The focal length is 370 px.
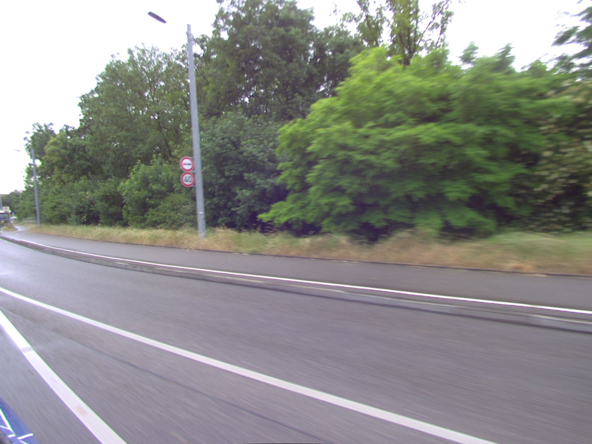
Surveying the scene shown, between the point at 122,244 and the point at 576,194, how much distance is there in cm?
1898

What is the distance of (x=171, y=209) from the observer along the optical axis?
22.3 metres

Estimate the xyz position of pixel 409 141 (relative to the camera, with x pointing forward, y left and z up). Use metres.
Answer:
(9.67, -2.94, 2.05)

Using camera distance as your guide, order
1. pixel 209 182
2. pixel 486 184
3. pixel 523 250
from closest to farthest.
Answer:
pixel 523 250, pixel 486 184, pixel 209 182

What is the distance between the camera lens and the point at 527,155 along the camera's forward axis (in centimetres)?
1152

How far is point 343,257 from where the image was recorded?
1041cm

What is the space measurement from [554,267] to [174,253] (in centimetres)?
1219

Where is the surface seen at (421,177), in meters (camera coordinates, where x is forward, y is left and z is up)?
(10.38, -3.51, 1.20)

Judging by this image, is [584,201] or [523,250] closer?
[523,250]

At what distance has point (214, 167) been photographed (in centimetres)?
1732

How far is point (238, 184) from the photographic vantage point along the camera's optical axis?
1732 cm

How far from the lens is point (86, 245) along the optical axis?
19833 millimetres

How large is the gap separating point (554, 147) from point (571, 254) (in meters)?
4.81

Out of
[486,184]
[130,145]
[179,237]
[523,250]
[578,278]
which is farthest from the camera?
[130,145]

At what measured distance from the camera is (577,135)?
36.2 feet

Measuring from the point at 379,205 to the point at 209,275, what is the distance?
6812 mm

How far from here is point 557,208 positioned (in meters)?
11.5

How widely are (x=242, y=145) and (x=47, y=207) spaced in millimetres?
33885

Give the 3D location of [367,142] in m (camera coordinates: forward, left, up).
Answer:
(10.18, -1.97, 2.12)

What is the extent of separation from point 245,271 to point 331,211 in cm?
394

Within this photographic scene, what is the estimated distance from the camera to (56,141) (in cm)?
4259

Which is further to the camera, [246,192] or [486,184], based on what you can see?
[246,192]

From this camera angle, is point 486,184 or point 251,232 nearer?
point 486,184
